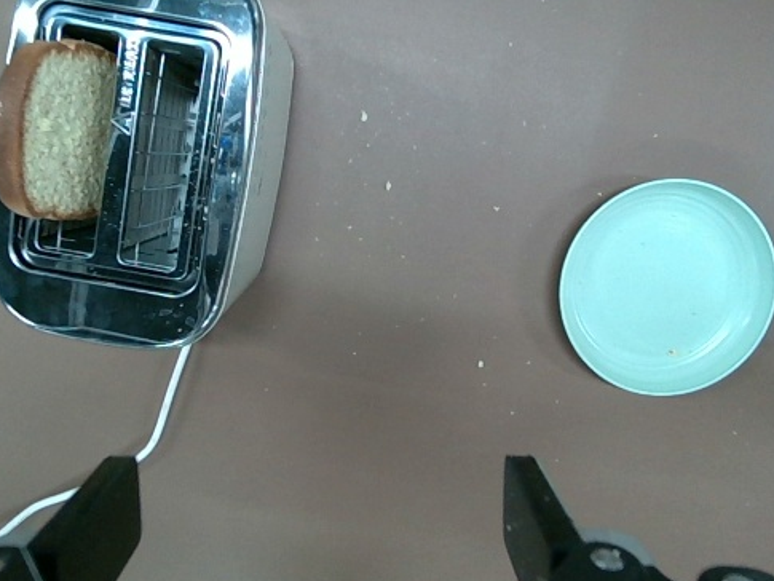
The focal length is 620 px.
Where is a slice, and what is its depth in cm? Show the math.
Location: (58, 85)
Edge pixels: (40, 217), (61, 41)
Size in pixels = sqrt((61 - 40)**2 + (217 - 41)**2) = 177 px
Real size ~ 10.1 cm
Distance = focal length * real size / size in pixels = 620 * 10.1 / 177 = 35.4 cm
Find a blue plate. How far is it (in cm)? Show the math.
Location: (671, 268)
Edge pixels: (669, 181), (669, 395)
Size in pixels = 395 - 181 = 214 px
Real size ~ 19.8 cm
Distance = focal length * real size / size in pixels = 620 * 19.8 / 214 = 57.4 cm
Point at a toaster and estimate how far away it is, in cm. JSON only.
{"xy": [146, 275], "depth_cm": 38.5}
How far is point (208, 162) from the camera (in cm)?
37.6
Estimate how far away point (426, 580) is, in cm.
60.9
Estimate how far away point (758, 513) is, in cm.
60.3
